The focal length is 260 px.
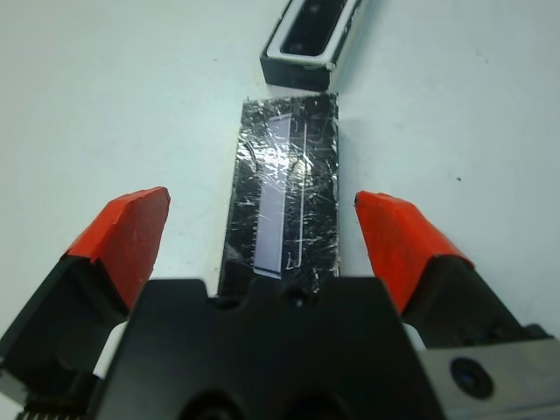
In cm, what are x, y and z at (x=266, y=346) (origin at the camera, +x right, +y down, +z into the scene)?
(0.0, 2.2, 4.6)

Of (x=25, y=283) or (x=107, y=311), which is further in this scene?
(x=25, y=283)

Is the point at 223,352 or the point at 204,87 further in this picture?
the point at 204,87

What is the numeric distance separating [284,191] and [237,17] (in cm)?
17.0

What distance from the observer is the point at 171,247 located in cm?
15.6

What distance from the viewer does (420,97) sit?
0.159m

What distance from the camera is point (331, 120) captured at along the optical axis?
0.444 ft

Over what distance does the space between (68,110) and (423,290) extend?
263 millimetres

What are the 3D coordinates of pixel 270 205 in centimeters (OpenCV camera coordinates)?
(0.3, -0.8, 12.7)

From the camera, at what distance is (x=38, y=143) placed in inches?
7.95

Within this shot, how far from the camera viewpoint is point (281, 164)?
13.3 centimetres

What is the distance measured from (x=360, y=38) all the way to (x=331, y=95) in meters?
0.078

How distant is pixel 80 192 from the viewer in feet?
0.590

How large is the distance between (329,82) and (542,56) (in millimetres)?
137

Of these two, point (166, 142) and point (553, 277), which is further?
point (166, 142)

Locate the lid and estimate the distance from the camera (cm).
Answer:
(289, 176), 13.0 cm

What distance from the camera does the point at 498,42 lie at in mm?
163

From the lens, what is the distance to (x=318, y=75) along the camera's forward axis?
0.157 meters
